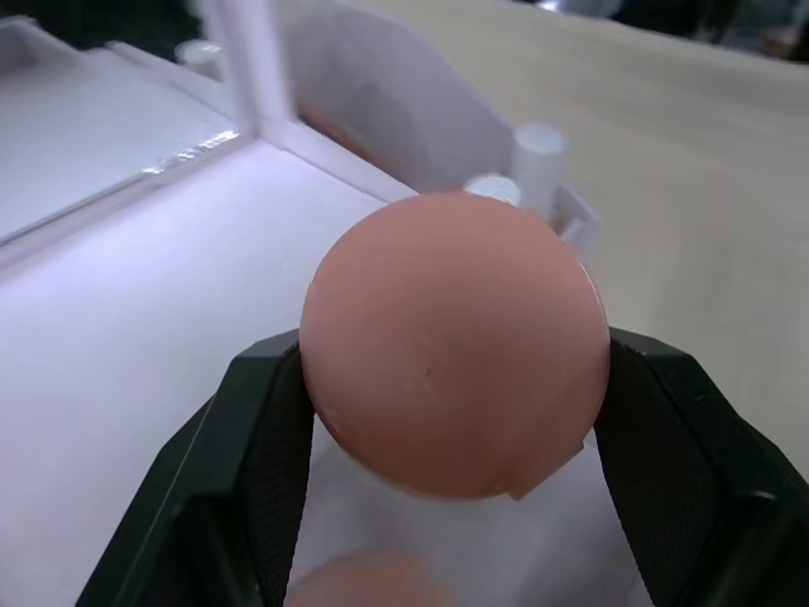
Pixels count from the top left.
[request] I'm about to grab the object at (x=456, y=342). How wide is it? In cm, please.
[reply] 5.4 centimetres
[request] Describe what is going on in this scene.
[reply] Two dark gripper jaws hold a rounded, pinkish-orange object above a white surface. Behind it are white raised edges, a pale angled container and some small white cylindrical pieces. A beige surface fills the right side, and another pinkish shape is blurred at the bottom.
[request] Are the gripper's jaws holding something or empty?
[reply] Holding a rounded object
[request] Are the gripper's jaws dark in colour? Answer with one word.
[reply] Yes
